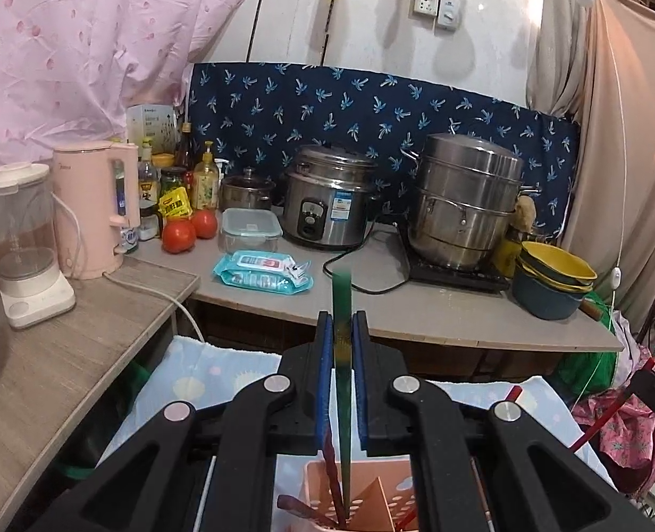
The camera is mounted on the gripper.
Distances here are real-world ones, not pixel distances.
distance from the point at (568, 75) to the point at (291, 206) is roughly 43.6 inches
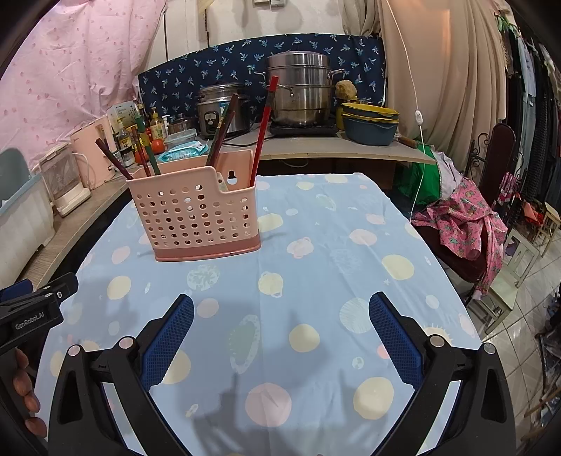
distance from the point at (182, 382) to the point at (168, 276) is roughly 6.7 inches
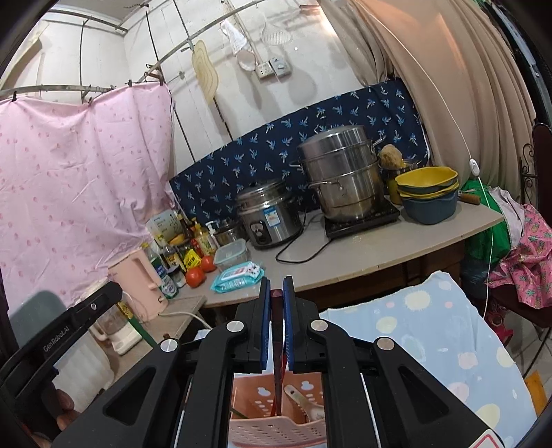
distance from the point at (122, 273) to the point at (171, 162) is roughly 34.6 inches
